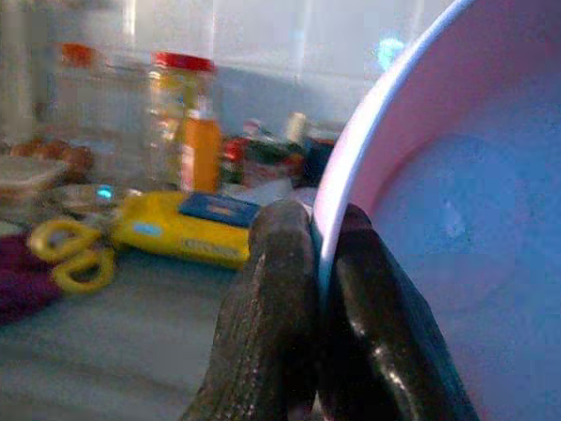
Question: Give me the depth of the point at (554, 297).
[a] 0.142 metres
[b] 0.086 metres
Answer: a

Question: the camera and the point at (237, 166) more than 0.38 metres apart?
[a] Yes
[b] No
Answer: a

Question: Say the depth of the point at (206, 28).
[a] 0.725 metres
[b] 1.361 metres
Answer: a

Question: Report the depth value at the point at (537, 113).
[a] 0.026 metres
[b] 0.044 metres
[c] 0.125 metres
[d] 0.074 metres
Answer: c

